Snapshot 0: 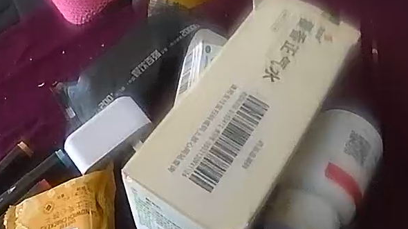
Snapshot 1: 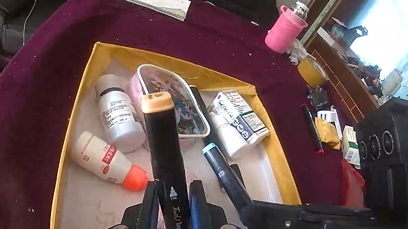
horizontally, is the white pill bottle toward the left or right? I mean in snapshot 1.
left
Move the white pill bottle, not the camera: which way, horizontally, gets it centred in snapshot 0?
left
